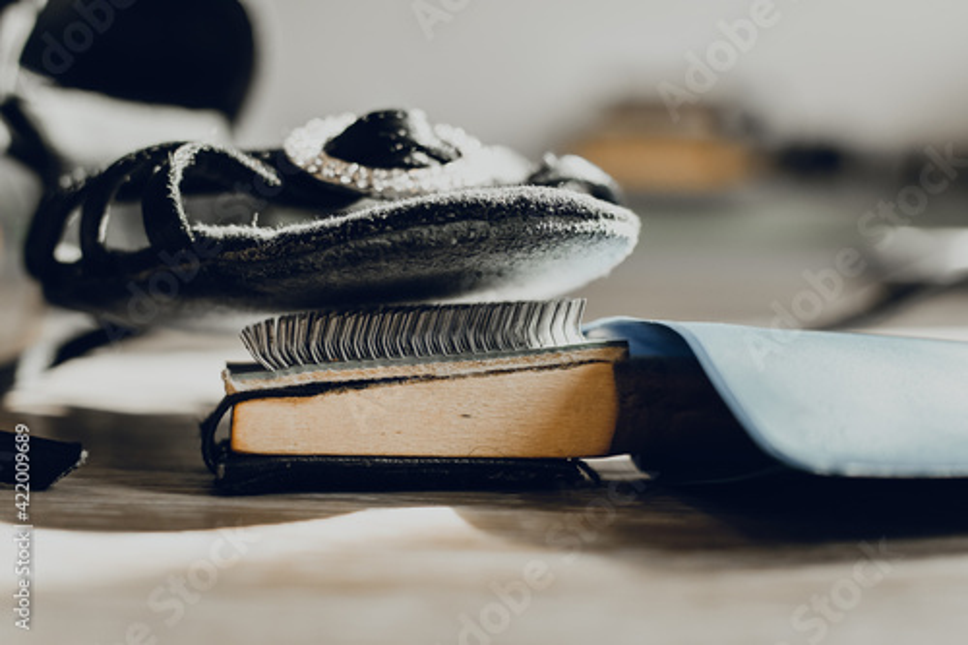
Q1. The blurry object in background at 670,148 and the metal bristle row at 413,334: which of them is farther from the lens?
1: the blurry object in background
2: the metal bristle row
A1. 1

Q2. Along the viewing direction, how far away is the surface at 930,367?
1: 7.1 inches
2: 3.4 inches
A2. 1

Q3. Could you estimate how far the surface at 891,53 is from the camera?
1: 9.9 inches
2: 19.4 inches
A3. 2

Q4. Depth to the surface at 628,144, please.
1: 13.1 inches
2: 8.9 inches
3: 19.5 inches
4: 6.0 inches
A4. 3

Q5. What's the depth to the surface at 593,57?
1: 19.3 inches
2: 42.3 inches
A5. 1

